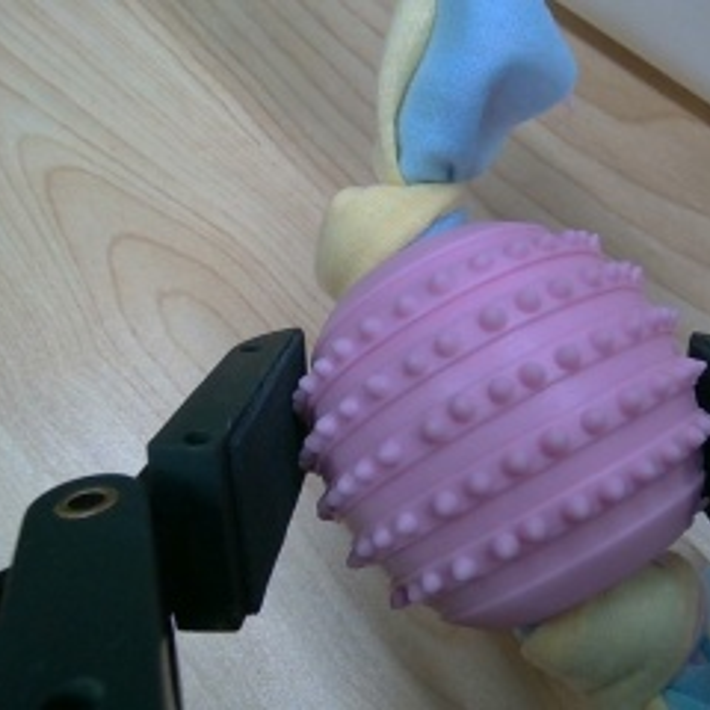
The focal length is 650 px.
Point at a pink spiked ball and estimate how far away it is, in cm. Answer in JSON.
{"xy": [507, 418], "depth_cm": 7.4}
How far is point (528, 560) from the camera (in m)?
0.075
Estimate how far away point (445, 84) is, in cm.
9.2
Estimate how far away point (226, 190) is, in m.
0.164
